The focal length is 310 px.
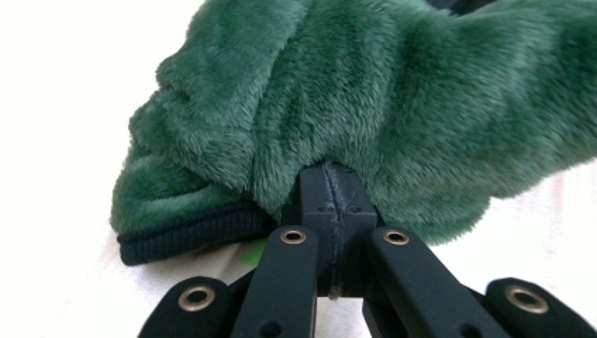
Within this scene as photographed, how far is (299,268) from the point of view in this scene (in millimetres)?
61

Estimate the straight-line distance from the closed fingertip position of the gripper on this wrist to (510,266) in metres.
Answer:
0.08

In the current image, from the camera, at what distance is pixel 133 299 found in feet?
0.34

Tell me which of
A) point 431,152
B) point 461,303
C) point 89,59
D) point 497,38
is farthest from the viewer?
point 89,59

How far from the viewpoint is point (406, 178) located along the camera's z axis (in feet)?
0.29

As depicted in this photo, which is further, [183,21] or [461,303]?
[183,21]

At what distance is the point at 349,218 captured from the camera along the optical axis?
0.08 meters

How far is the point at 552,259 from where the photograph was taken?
4.70 inches

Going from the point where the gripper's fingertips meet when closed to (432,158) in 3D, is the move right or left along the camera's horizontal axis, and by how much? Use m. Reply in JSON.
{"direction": "right", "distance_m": 0.032}

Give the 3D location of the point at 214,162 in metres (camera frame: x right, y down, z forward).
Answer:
(-0.029, -0.002, 0.104)

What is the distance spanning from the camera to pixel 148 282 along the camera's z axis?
106 mm

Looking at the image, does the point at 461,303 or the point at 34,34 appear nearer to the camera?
the point at 461,303

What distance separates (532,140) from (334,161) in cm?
5.7

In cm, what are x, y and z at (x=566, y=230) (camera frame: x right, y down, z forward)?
(11.1, 2.5, 12.6)

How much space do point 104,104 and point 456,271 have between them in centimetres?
16.7

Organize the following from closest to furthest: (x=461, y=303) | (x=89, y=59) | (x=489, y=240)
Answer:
(x=461, y=303), (x=489, y=240), (x=89, y=59)

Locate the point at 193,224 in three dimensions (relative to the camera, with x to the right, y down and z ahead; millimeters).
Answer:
(-35, 18, 102)

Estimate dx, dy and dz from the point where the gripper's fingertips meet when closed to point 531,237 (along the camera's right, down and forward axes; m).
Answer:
(0.085, 0.020, 0.010)

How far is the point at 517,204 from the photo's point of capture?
13.0 centimetres

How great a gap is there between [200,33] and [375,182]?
83 mm

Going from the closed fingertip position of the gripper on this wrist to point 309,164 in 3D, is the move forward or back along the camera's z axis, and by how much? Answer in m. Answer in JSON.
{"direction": "back", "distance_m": 0.021}

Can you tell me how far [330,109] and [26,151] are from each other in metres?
0.13

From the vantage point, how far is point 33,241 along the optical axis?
0.359ft

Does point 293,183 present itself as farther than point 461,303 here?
Yes

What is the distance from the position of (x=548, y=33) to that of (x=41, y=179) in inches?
6.81

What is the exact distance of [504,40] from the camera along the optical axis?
0.07m
